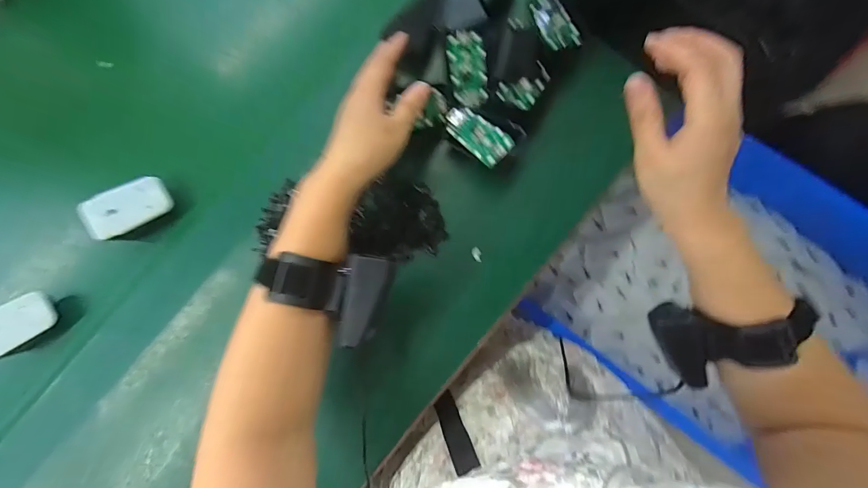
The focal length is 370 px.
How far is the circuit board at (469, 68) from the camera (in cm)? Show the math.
Endpoints: (465, 29), (469, 108)
True size ≈ 7.5 cm
Size in the image = √((469 - 465)² + (108 - 29)²) = 79 px
Depth = focal length × true size / size in the image = 370 × 7.5 / 79 = 35.1 cm
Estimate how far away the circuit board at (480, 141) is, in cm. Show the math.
Endpoints: (448, 111), (505, 157)
True size ≈ 6.8 cm
Size in the image = √((505 - 448)² + (157 - 111)²) = 73 px
Depth = focal length × true size / size in the image = 370 × 6.8 / 73 = 34.5 cm
